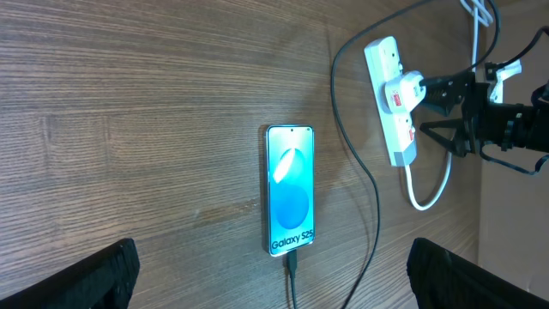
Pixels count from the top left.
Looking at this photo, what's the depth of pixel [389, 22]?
45 centimetres
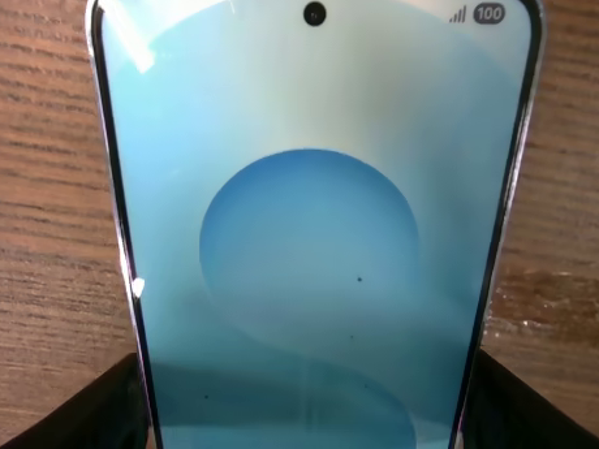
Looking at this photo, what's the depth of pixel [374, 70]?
7 centimetres
